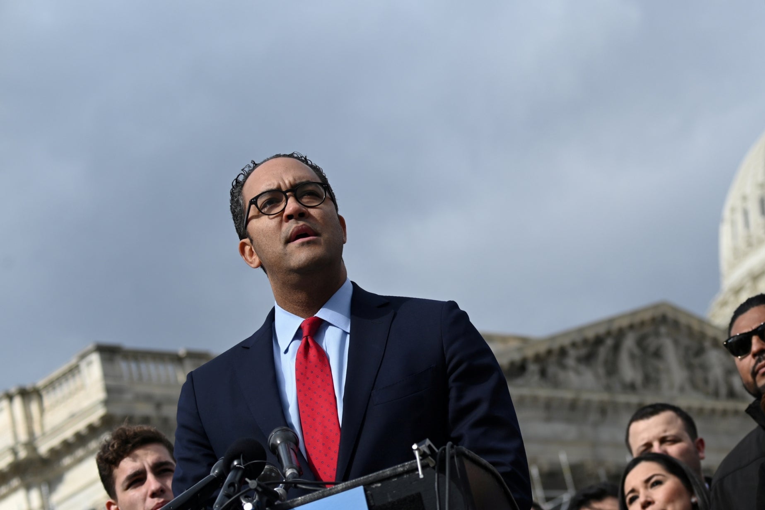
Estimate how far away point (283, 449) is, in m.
2.824
